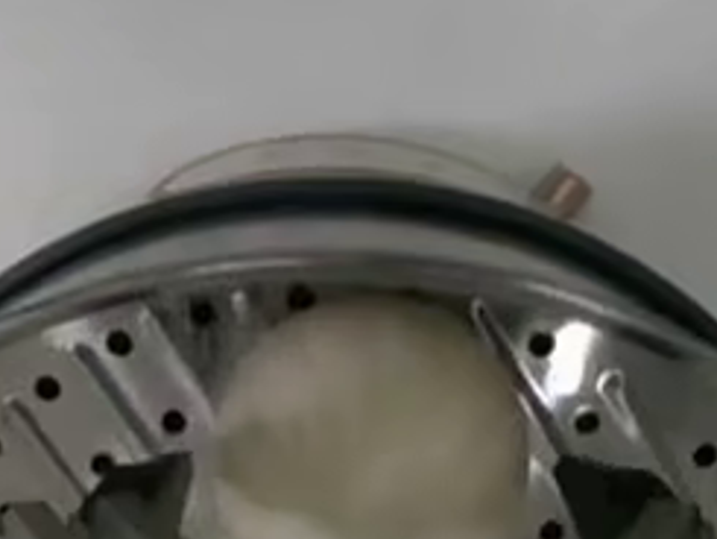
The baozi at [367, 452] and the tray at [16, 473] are 10 cm apart.
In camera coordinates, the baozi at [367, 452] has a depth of 22 cm.
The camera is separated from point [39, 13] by 36 cm.
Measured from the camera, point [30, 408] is 25 cm away.
